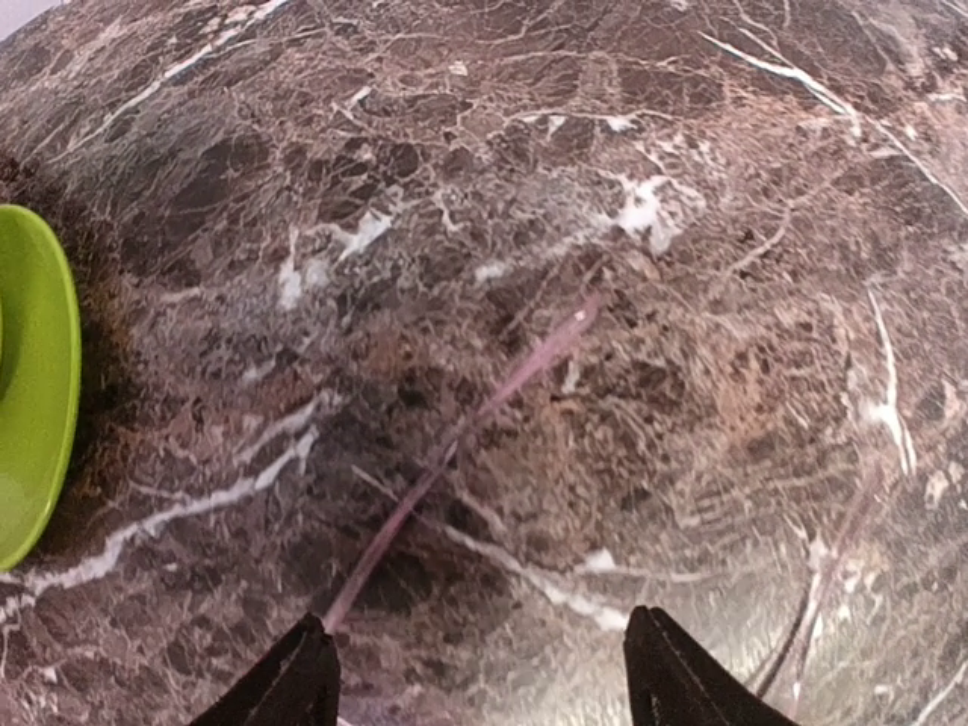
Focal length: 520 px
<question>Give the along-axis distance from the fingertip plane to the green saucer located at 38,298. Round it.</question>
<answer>approx. 8 centimetres</answer>
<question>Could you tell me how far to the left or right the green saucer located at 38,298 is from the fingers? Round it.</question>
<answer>left by 17 centimetres</answer>
